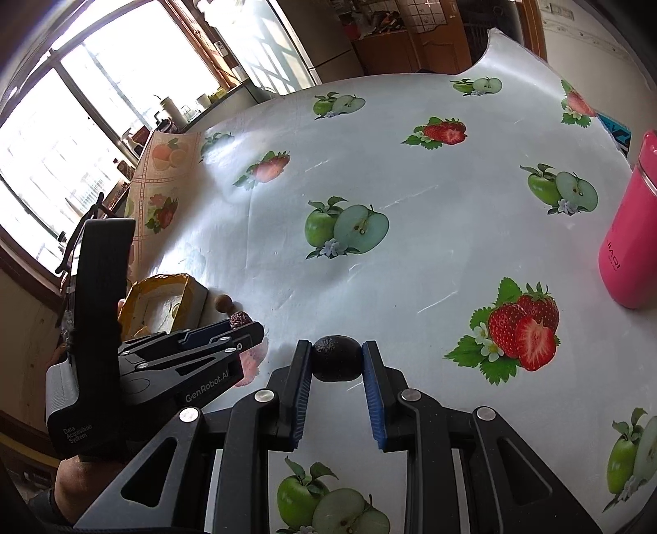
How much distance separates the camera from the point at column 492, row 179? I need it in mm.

About 216 millimetres.

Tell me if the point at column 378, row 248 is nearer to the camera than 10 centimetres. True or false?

False.

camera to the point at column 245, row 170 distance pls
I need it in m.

About 0.359 metres.

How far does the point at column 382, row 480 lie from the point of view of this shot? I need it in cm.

About 13.2 centimetres.

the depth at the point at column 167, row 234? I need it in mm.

About 401 millimetres.

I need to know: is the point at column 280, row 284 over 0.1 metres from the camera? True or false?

True.

